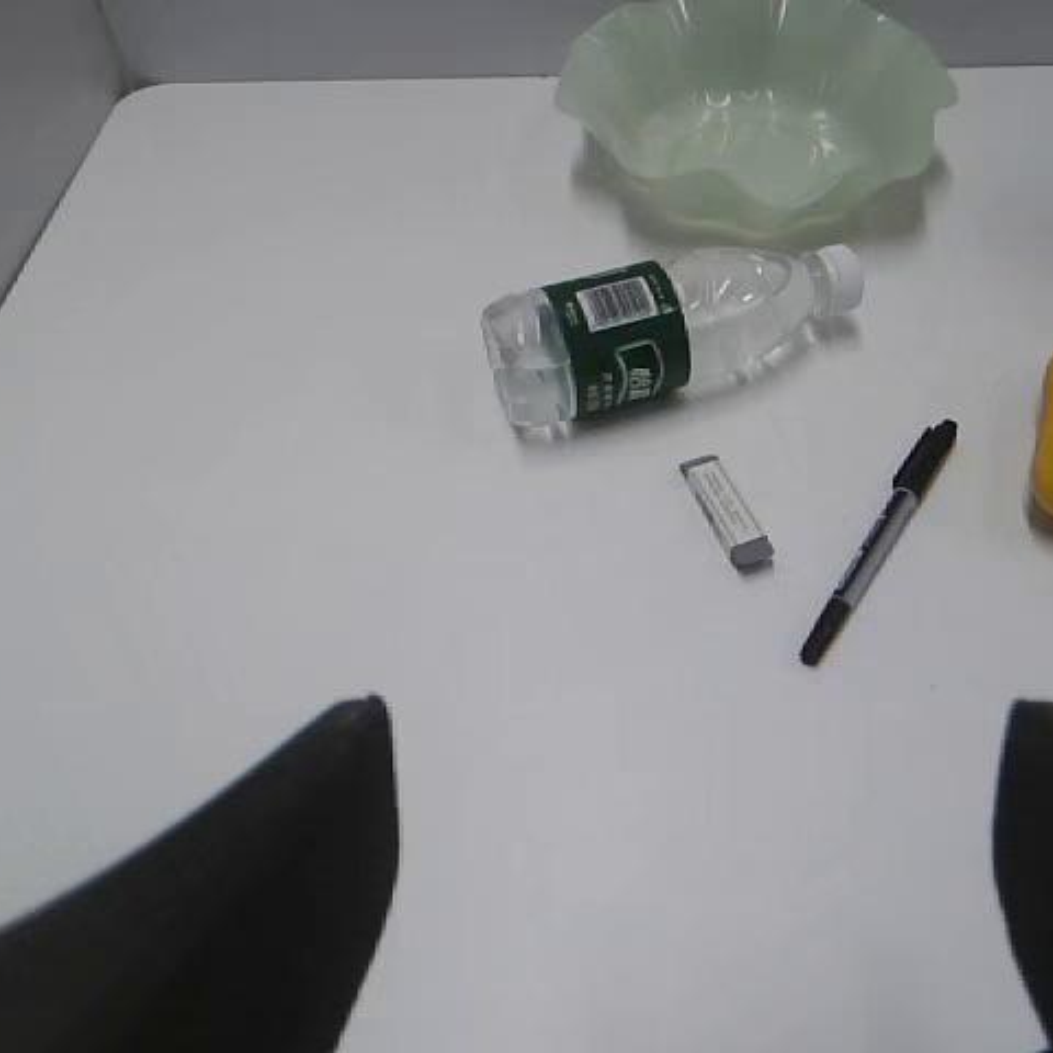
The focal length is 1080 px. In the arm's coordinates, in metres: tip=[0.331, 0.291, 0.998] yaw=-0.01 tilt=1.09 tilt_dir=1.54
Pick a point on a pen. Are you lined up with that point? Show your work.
Pen: at (878, 540)
Where the gripper would land if lowered vertically: below the picture
Error right in the picture ≈ 0.087 m
Error up in the picture ≈ 0.213 m
Picture right, in the arm's axes = (cos(yaw), sin(yaw)) = (cos(-0.01), sin(-0.01)) = (1.000, -0.010)
Picture up, in the arm's axes = (-sin(yaw), cos(yaw)) = (0.010, 1.000)
Move = error right × picture right + error up × picture up = 0.087 × (1.000, -0.010) + 0.213 × (0.010, 1.000) = (0.089, 0.212) m
Goal = tip + move = (0.331, 0.291) + (0.089, 0.212) = (0.420, 0.503) m
Distance to move = √(0.089² + 0.212²) = 0.230 m
Lined up (within 0.02 m)? 0.230 ≥ 0.02, so no
